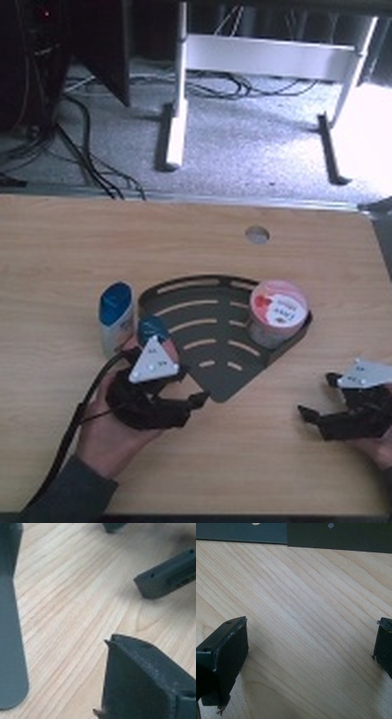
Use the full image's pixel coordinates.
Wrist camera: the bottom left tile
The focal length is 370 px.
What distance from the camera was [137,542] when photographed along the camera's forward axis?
33.0cm

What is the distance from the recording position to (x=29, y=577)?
10.18 inches

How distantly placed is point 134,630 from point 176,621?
0.114ft

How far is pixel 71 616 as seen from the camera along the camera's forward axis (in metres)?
0.247

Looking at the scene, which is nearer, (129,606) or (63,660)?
(63,660)

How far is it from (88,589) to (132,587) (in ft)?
0.114

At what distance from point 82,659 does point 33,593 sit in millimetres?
59

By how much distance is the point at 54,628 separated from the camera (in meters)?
0.235

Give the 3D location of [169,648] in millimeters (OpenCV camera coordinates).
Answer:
(44, 18, 256)

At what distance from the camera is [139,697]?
0.297 ft

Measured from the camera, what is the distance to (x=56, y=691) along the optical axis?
0.669 feet

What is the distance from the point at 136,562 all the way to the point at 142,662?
22.4 centimetres

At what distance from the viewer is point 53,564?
0.277m

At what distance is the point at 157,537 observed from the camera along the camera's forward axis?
1.128ft

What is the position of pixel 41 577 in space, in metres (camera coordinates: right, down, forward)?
(-0.040, -0.031, 0.263)

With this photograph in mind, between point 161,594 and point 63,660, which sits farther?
point 161,594

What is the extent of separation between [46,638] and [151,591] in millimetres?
83

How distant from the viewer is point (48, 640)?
0.742ft

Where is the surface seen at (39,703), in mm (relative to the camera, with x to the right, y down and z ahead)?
(-31, 44, 195)

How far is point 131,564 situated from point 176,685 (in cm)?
23.0
